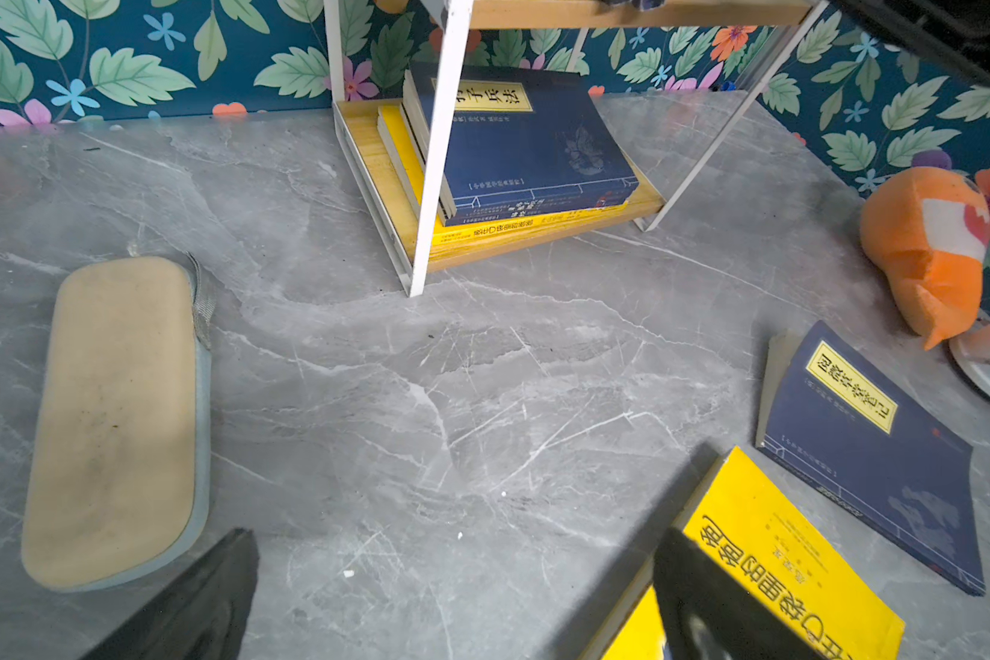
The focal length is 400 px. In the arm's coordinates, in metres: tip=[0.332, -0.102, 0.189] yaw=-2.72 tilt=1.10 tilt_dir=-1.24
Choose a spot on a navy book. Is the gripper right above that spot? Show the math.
Navy book: at (844, 429)
Going straight down, the gripper lands at: (396, 603)
Gap right in the image ≈ 0.380 m
Gap up in the image ≈ 0.120 m
Image right, in the arm's axes = (cos(yaw), sin(yaw)) = (cos(-2.72), sin(-2.72)) = (-0.912, -0.409)
Image up, in the arm's axes = (-sin(yaw), cos(yaw)) = (0.409, -0.912)
Move = gap right × image right + gap up × image up = 0.380 × (-0.912, -0.409) + 0.120 × (0.409, -0.912) = (-0.297, -0.265) m
Target = tip + move = (0.332, -0.102) + (-0.297, -0.265) = (0.035, -0.367) m
Distance to move = √((-0.297)² + (-0.265)²) = 0.398 m
Lined up (within 0.02 m)? 0.398 ≥ 0.02, so no
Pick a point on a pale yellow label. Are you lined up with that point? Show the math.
Pale yellow label: at (827, 366)
Going straight down, the gripper lands at: (396, 603)
Gap right in the image ≈ 0.373 m
Gap up in the image ≈ 0.168 m
Image right, in the arm's axes = (cos(yaw), sin(yaw)) = (cos(-2.72), sin(-2.72)) = (-0.912, -0.409)
Image up, in the arm's axes = (-sin(yaw), cos(yaw)) = (0.409, -0.912)
Move = gap right × image right + gap up × image up = 0.373 × (-0.912, -0.409) + 0.168 × (0.409, -0.912) = (-0.271, -0.306) m
Target = tip + move = (0.332, -0.102) + (-0.271, -0.306) = (0.061, -0.408) m
Distance to move = √((-0.271)² + (-0.306)²) = 0.409 m
Lined up (within 0.02 m)? 0.409 ≥ 0.02, so no
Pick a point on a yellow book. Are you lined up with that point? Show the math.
Yellow book: at (739, 519)
Going straight down, the gripper lands at: (396, 603)
Gap right in the image ≈ 0.238 m
Gap up in the image ≈ 0.046 m
Image right, in the arm's axes = (cos(yaw), sin(yaw)) = (cos(-2.72), sin(-2.72)) = (-0.912, -0.409)
Image up, in the arm's axes = (-sin(yaw), cos(yaw)) = (0.409, -0.912)
Move = gap right × image right + gap up × image up = 0.238 × (-0.912, -0.409) + 0.046 × (0.409, -0.912) = (-0.198, -0.139) m
Target = tip + move = (0.332, -0.102) + (-0.198, -0.139) = (0.134, -0.241) m
Distance to move = √((-0.198)² + (-0.139)²) = 0.242 m
Lined up (within 0.02 m)? 0.242 ≥ 0.02, so no
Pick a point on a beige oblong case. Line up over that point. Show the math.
Beige oblong case: at (117, 489)
Going straight down, the gripper lands at: (396, 603)
Gap right in the image ≈ -0.143 m
Gap up in the image ≈ 0.041 m
Image right, in the arm's axes = (cos(yaw), sin(yaw)) = (cos(-2.72), sin(-2.72)) = (-0.912, -0.409)
Image up, in the arm's axes = (-sin(yaw), cos(yaw)) = (0.409, -0.912)
Move = gap right × image right + gap up × image up = -0.143 × (-0.912, -0.409) + 0.041 × (0.409, -0.912) = (0.147, 0.021) m
Target = tip + move = (0.332, -0.102) + (0.147, 0.021) = (0.479, -0.081) m
Distance to move = √(0.147² + 0.021²) = 0.148 m
Lined up before moving (within 0.02 m)? 0.148 ≥ 0.02, so no
